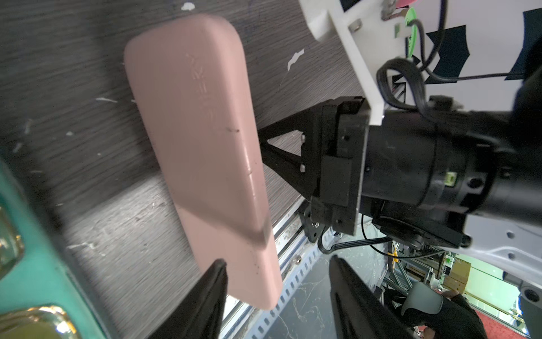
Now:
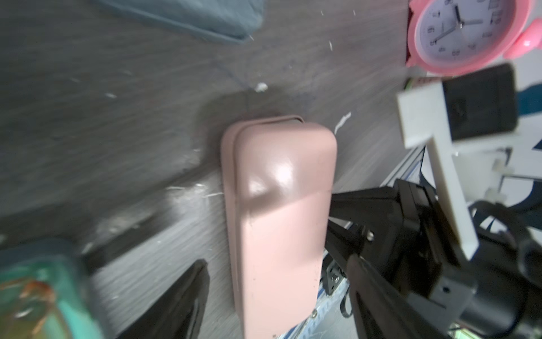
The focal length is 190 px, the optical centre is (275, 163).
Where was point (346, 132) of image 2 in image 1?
[302, 70]
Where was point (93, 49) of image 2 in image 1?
out of view
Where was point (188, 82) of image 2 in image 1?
out of view
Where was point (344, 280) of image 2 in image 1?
[328, 230]
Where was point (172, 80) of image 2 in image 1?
out of view
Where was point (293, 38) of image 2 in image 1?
out of view
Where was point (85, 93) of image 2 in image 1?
out of view
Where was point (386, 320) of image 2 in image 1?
on the gripper
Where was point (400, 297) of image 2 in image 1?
on the gripper
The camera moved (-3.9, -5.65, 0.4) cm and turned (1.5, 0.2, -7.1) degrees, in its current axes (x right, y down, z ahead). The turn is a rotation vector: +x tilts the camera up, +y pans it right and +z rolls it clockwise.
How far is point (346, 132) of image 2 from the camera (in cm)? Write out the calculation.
Match in image 1: (302, 70)
Lens distortion: small, but non-square pixels can throw off triangulation
Depth: about 21.7 cm
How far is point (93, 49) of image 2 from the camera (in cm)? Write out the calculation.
Match in image 1: out of view, so can't triangulate
Depth: about 7.4 cm
